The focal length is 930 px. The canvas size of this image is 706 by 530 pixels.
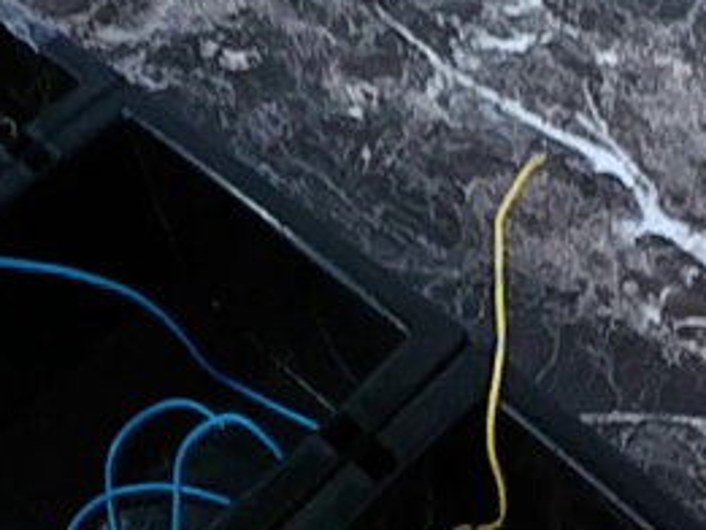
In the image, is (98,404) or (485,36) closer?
(98,404)

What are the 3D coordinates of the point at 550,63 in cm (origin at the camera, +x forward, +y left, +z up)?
(34.8, -7.6, 7.8)

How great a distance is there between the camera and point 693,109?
1.085 feet

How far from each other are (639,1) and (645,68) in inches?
1.63

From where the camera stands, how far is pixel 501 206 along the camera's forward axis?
0.309 meters

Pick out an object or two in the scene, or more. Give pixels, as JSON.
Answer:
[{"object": "blue cable", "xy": [109, 493]}]

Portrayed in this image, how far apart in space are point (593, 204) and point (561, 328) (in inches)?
2.02

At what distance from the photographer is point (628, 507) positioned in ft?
0.560

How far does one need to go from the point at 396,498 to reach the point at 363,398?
21 mm

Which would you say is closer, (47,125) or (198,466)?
(47,125)

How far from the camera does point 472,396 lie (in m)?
0.183

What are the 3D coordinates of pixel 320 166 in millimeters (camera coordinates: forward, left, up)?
(325, 11, 35)

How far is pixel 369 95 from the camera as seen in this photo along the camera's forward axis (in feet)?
1.127

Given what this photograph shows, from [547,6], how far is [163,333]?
0.206 m

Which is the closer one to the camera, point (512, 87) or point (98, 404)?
point (98, 404)

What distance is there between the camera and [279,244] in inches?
8.38

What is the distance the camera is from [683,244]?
29.7 cm

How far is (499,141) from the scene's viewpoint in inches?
12.85
